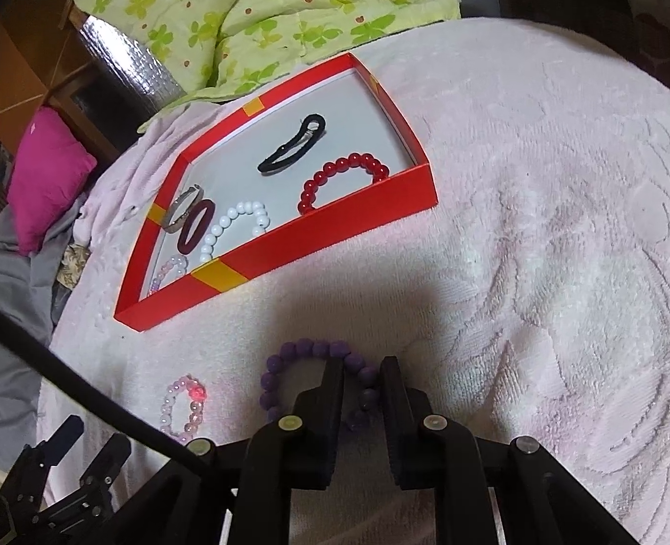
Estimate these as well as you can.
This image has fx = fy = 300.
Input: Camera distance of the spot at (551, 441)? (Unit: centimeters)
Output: 7.6
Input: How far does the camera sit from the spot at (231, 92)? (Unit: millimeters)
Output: 542
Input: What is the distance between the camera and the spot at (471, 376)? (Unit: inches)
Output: 4.1
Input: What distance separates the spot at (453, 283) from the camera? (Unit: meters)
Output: 0.131
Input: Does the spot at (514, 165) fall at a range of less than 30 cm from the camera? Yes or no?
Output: yes
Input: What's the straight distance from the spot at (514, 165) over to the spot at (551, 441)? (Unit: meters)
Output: 0.157
